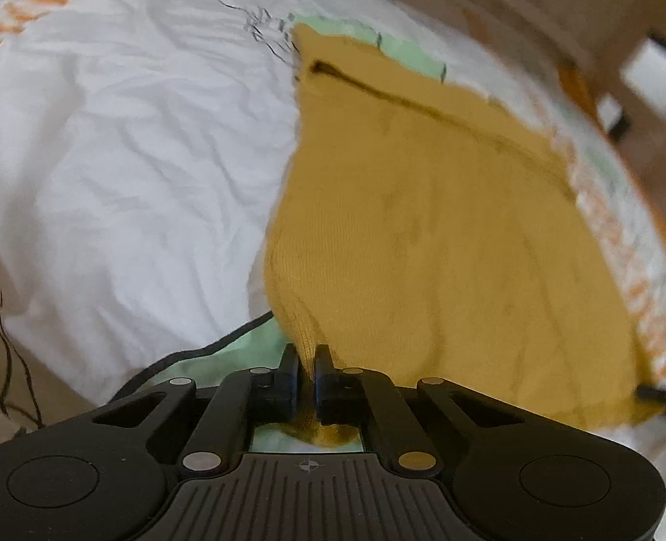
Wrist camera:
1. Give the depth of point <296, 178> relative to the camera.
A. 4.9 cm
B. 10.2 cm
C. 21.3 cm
C.
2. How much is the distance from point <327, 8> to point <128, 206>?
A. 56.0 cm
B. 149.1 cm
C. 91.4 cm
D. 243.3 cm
A.
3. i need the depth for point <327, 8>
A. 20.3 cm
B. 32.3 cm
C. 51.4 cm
C.
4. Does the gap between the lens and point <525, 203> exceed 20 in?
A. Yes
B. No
B.
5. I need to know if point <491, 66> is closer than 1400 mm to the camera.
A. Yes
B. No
A.
